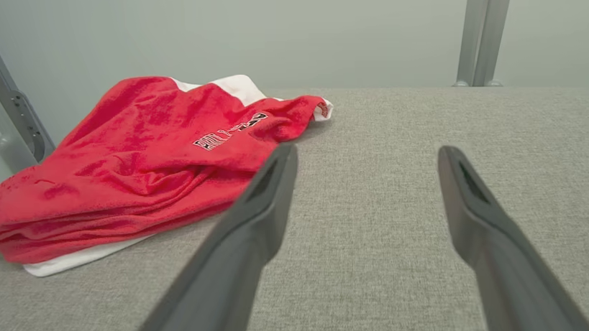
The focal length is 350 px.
Input: Relative to the camera, is point (149, 252) nearer than point (350, 311)? Yes or no?
Output: No.
Input: Relative to the camera, is point (47, 46) nearer than point (403, 288)? Yes or no?
Output: No.
Input: Relative to the camera, is point (516, 118) nearer than point (171, 7)? Yes or no?
Output: Yes.
Input: depth of point (459, 115)
Output: 32.7cm.
